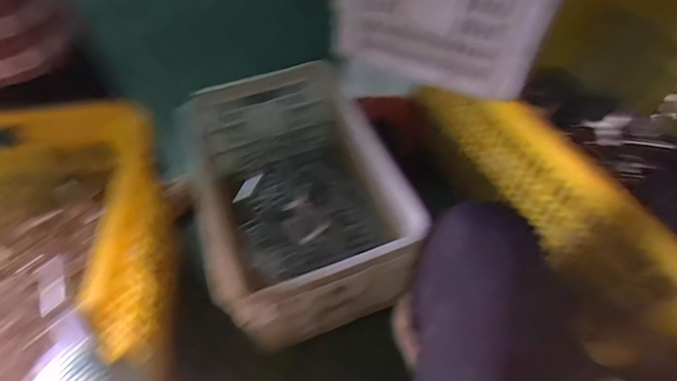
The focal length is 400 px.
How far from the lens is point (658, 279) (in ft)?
1.819

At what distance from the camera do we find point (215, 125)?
3.147ft

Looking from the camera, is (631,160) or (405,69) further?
(631,160)

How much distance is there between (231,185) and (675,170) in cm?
98.2

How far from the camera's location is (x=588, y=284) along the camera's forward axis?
0.657m

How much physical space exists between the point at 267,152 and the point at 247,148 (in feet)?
0.173

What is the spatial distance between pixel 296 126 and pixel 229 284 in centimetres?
47.4

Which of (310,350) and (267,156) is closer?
(310,350)

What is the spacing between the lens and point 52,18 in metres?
0.653

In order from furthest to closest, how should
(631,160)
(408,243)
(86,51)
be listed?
(86,51), (631,160), (408,243)

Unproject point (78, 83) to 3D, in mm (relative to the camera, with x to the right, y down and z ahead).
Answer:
(-594, -245, 908)

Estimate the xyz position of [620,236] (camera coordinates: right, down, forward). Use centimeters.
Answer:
(40.4, 6.6, 56.8)

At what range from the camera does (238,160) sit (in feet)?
3.370

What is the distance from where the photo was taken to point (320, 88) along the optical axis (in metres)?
0.913

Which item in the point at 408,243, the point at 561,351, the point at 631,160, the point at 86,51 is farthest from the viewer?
the point at 86,51

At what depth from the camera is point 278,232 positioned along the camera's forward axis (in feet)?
2.767

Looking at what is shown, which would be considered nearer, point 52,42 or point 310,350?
point 52,42

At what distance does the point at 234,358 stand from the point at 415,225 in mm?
479

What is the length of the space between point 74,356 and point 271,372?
492 millimetres

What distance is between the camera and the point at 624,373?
0.673 meters

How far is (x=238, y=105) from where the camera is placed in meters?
0.938

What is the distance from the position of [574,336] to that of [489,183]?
30.6cm

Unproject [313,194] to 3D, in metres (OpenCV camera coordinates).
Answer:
(-0.058, 0.009, 0.916)
